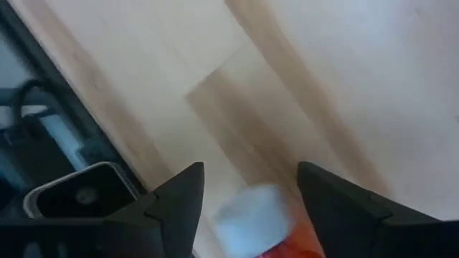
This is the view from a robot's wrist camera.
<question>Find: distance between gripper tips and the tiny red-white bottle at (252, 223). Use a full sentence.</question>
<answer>The straight-line distance between the gripper tips and the tiny red-white bottle at (252, 223) is 3.1 cm.</answer>
